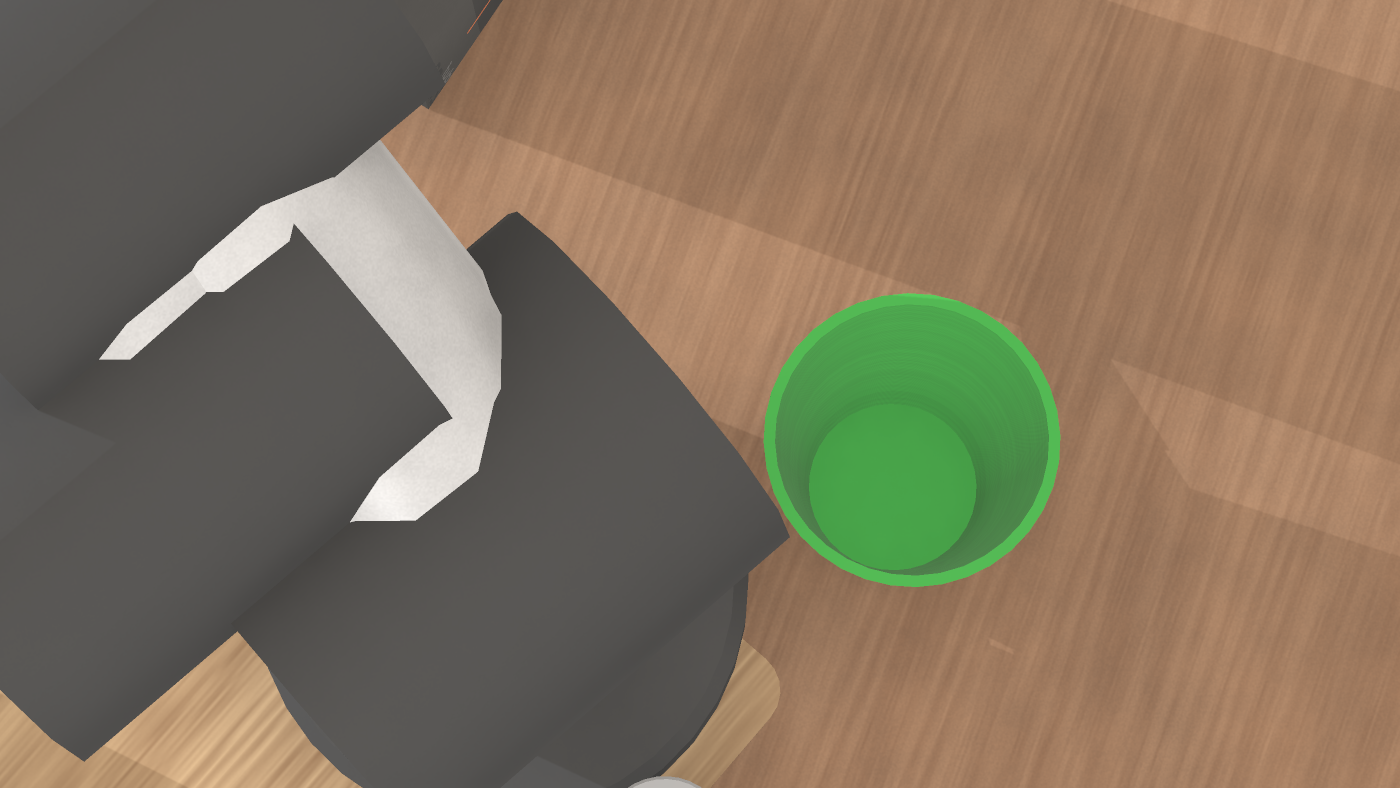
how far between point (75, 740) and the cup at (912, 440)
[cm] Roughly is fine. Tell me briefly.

~31 cm

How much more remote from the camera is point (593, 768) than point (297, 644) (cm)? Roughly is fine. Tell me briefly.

About 17 cm.

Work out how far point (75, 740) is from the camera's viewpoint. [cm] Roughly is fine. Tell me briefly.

Somewhere near 78 cm.

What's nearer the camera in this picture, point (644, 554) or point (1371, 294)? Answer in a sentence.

That would be point (644, 554).

